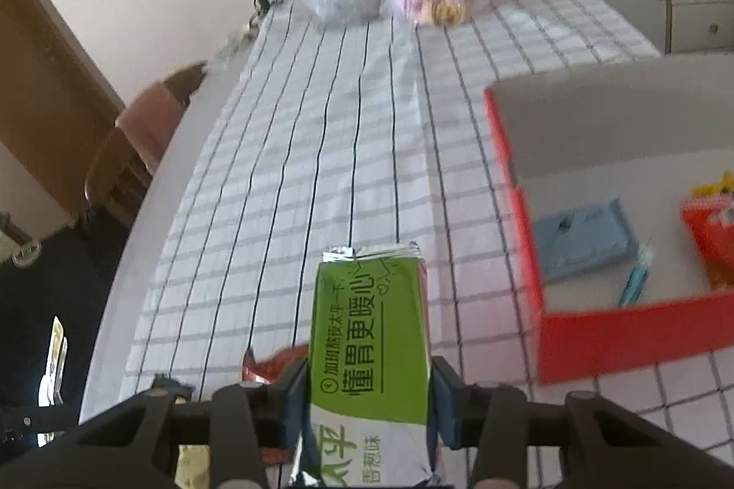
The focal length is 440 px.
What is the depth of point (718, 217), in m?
0.261
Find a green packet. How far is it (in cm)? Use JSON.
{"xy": [368, 334], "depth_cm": 13.0}
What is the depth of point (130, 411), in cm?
7.6
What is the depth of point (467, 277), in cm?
35.2
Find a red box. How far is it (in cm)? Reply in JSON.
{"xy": [673, 322], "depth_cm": 19.3}
